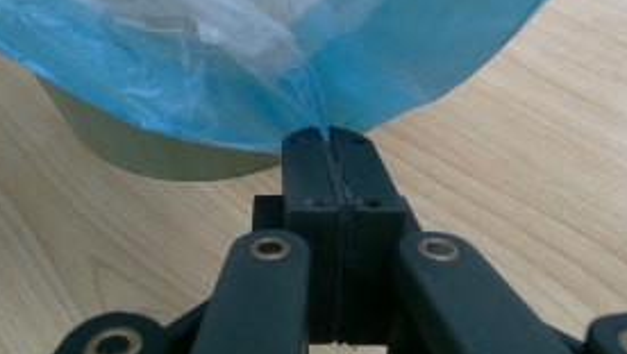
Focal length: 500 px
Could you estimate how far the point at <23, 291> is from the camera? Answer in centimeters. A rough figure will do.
The point at <23, 291> appears at a camera distance of 18 centimeters.
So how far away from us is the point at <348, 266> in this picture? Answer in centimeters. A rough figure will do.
The distance between the lens and the point at <348, 266> is 8 centimeters.
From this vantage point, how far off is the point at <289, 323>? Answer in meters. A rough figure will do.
The camera sees the point at <289, 323> at a depth of 0.06 meters.
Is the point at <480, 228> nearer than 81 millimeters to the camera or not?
no
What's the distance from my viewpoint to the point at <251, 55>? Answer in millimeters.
The distance between the lens and the point at <251, 55> is 110 millimeters.
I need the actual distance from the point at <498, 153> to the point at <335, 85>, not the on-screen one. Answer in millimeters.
The Euclidean distance from the point at <498, 153> to the point at <335, 85> measures 128 millimeters.
